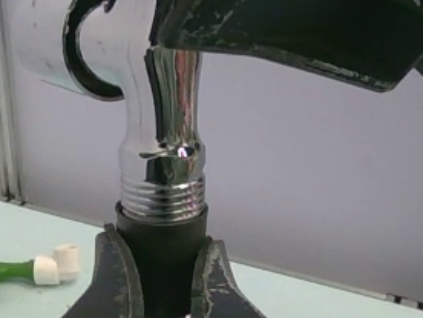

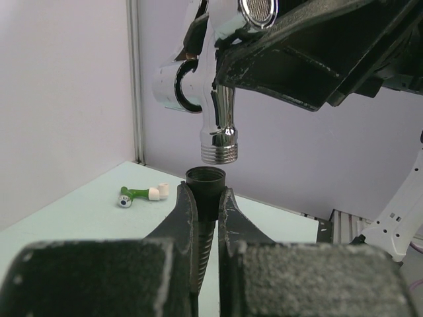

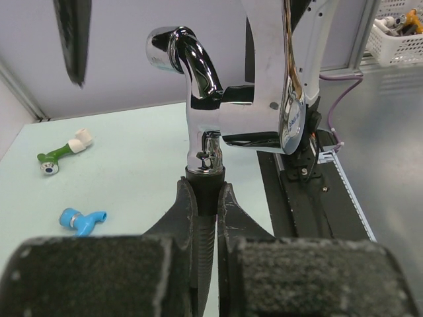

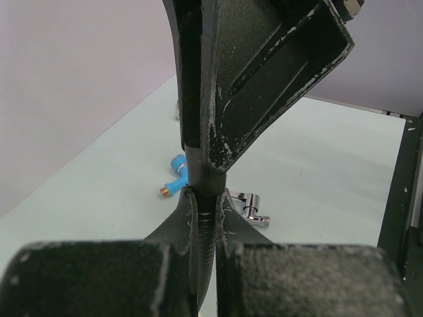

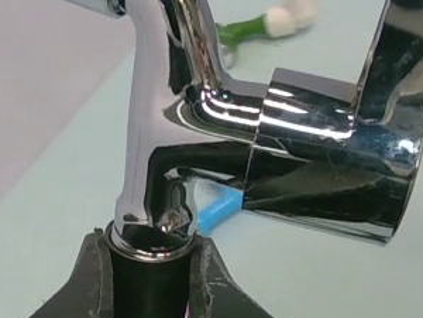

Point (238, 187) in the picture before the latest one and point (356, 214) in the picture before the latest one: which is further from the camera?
point (238, 187) in the picture before the latest one
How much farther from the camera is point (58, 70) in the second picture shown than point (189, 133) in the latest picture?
53.7 cm
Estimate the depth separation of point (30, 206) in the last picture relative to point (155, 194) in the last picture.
about 56.8 cm
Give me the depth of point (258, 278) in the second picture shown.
about 3.5 cm
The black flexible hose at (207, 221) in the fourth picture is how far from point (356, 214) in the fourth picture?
about 43.6 cm
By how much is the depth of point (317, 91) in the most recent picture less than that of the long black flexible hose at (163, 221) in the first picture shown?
2.7 cm
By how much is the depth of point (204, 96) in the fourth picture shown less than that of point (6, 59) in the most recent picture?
56.6 cm
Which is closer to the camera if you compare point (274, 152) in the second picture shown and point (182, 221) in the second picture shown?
point (182, 221) in the second picture shown
